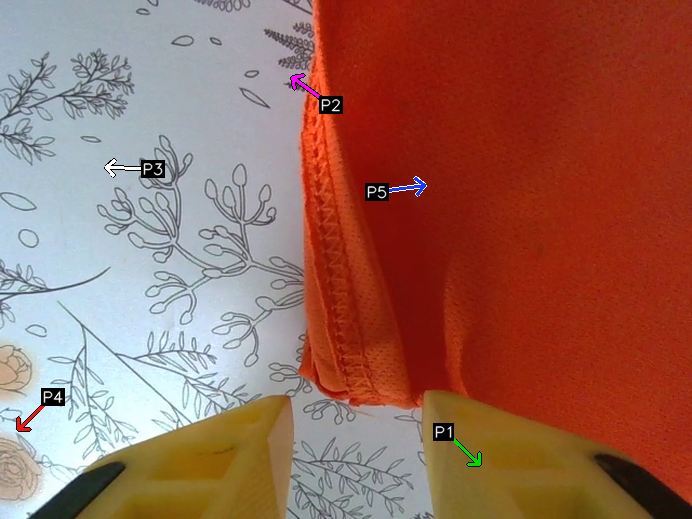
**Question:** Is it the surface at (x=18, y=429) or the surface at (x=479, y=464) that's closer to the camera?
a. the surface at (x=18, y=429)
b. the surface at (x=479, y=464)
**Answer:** b. the surface at (x=479, y=464)

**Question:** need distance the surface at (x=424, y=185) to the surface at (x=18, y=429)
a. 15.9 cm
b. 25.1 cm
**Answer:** a. 15.9 cm

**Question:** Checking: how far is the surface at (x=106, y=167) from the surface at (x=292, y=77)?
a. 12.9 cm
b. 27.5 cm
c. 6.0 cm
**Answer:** c. 6.0 cm

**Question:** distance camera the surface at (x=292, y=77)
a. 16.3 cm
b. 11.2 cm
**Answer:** b. 11.2 cm

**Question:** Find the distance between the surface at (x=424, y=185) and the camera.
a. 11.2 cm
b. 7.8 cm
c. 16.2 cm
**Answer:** a. 11.2 cm

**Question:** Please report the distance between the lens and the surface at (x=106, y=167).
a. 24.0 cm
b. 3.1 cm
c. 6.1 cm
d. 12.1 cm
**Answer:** d. 12.1 cm

